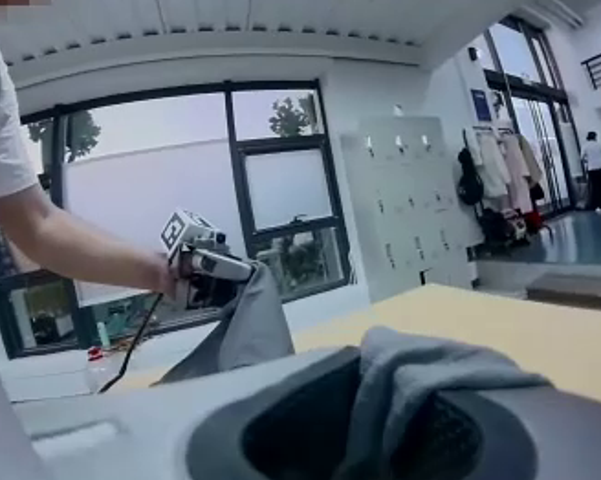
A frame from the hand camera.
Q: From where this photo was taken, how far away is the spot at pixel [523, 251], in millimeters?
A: 2332 mm
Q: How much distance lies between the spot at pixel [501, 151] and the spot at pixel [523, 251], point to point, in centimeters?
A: 118.4 cm
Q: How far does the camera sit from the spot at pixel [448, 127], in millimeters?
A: 2751 mm
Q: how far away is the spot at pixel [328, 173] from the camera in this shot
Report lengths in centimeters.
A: 275.7 cm
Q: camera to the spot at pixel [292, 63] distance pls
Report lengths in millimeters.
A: 2423 mm
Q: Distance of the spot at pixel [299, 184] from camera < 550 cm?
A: yes
